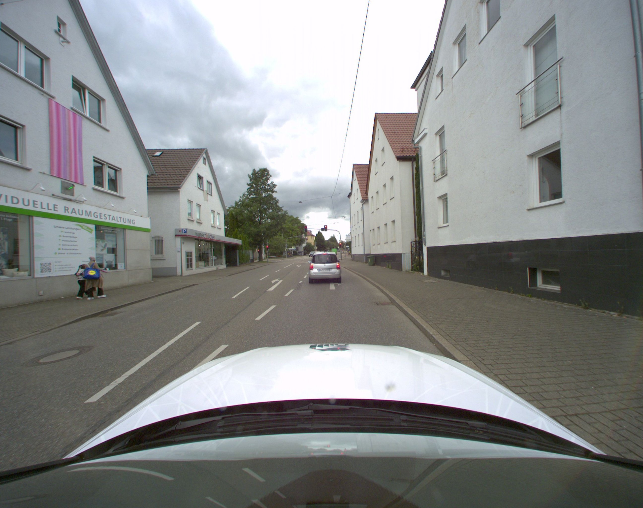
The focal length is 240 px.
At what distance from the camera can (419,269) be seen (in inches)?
532

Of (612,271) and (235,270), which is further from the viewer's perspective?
(235,270)

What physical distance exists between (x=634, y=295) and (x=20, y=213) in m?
16.5

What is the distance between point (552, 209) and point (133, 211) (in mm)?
17041

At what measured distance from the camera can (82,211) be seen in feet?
34.1

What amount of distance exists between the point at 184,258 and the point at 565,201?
69.0 ft

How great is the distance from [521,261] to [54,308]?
14.2 metres

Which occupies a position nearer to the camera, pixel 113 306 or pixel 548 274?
pixel 548 274

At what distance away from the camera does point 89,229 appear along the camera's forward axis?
1074 cm

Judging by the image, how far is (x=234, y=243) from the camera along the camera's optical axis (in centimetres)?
2869

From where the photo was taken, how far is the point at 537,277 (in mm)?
6536

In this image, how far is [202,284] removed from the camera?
1421cm

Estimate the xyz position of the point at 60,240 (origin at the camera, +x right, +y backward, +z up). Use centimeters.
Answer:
(-1045, -949, 45)

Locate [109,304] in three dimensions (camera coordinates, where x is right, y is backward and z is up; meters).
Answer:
(-7.32, -8.12, -1.74)

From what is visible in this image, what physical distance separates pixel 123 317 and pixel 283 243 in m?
64.2

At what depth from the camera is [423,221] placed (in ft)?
40.4

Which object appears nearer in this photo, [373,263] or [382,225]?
[382,225]

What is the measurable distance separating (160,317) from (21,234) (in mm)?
9073

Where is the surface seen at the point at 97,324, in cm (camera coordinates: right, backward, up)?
(-569, -600, -176)

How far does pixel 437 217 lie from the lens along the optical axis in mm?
11156

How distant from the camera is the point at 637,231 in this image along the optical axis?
169 inches

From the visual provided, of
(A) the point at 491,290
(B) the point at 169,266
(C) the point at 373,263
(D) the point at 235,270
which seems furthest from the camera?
(D) the point at 235,270

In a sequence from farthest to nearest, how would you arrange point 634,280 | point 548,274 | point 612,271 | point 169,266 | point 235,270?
point 235,270 → point 169,266 → point 548,274 → point 612,271 → point 634,280
